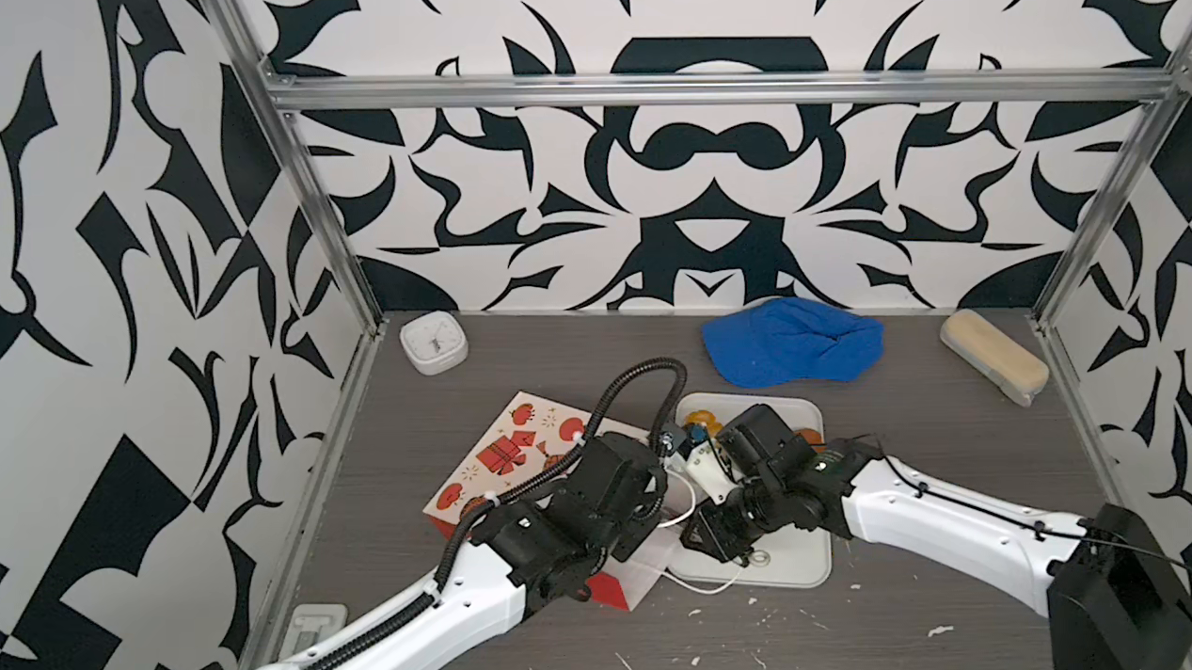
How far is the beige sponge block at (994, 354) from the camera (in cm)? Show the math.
Endpoints: (947, 315), (1042, 394)
True size ≈ 18.9 cm
Apparent size = √((1042 − 947)² + (394 − 315)²) = 124 px
Focal length ≈ 710 px
Depth = focal length × true size / apparent size = 710 × 18.9 / 124 = 108.2 cm
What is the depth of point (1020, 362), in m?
1.13
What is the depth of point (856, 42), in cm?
92.5
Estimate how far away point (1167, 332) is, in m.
0.98
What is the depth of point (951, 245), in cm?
119.1
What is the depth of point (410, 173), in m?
1.07
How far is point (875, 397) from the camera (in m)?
1.12
